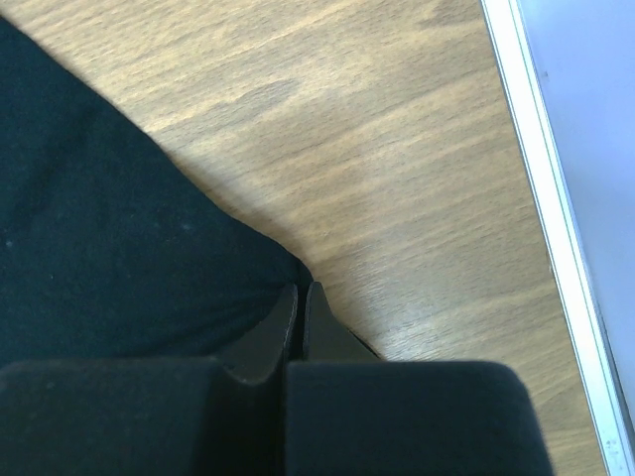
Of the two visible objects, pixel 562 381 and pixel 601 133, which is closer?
pixel 601 133

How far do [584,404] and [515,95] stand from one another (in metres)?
0.131

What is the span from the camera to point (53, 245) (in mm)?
151

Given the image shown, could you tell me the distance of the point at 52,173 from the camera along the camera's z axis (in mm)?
147

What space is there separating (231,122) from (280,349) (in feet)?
0.307

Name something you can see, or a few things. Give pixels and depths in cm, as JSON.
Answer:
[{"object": "black cloth", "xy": [99, 238], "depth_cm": 15.1}, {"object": "white rail", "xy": [536, 149], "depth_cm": 14.9}]

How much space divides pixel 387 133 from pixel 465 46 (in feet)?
0.138

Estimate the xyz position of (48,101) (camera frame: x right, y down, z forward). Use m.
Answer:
(-0.100, -0.051, 0.143)

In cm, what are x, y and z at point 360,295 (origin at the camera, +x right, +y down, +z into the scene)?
(1.6, 2.1, 15.6)

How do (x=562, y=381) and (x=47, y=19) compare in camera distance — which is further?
(x=562, y=381)

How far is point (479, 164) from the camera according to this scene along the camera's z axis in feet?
0.488

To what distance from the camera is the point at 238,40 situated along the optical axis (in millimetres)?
141

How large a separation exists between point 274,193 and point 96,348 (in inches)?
3.80

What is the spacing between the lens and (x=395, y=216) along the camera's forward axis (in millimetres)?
151

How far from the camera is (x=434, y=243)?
15.3 cm

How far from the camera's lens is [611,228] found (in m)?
0.150

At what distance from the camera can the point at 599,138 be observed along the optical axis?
0.470 ft
